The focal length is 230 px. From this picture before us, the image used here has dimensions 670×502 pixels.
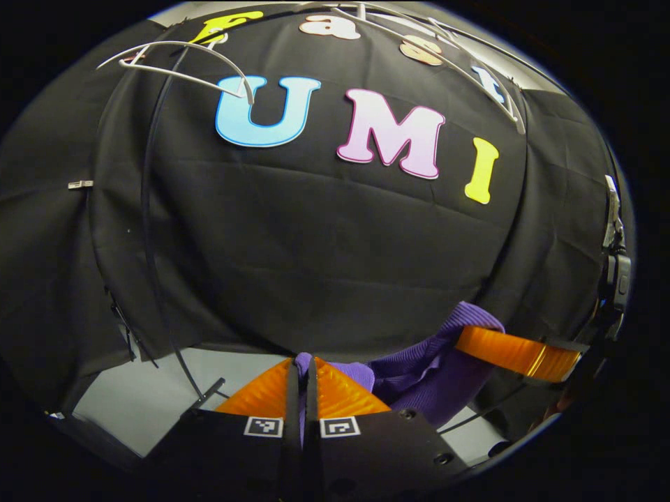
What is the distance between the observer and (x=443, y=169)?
2.138 feet

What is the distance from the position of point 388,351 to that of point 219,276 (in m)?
0.839

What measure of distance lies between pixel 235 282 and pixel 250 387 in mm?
665

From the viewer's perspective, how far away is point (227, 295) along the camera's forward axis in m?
0.703

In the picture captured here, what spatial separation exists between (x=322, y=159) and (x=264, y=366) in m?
1.020

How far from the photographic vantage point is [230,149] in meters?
0.526

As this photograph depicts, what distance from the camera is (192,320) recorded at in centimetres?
74.6

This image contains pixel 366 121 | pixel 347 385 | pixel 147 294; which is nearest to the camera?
pixel 347 385

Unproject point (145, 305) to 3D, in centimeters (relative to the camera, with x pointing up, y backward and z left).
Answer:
(-27.1, -67.8, 80.5)

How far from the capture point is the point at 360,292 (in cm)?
77.0

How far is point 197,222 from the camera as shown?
0.587 m

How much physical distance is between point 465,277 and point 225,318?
1020mm

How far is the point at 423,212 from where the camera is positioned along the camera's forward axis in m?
0.692

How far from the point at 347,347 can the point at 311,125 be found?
0.953 meters

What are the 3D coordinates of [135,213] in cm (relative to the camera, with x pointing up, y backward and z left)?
(15.8, -53.8, 68.9)

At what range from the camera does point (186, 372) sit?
0.521 metres

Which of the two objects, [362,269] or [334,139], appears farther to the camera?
[362,269]

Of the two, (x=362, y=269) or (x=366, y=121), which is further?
(x=362, y=269)

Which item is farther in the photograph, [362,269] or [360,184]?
[362,269]

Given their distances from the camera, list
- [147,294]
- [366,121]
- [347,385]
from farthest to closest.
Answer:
[147,294] → [366,121] → [347,385]

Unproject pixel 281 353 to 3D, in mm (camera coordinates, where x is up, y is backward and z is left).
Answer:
(-545, -914, 234)

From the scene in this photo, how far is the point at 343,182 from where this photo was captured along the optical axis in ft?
2.022

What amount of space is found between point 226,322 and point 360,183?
765mm
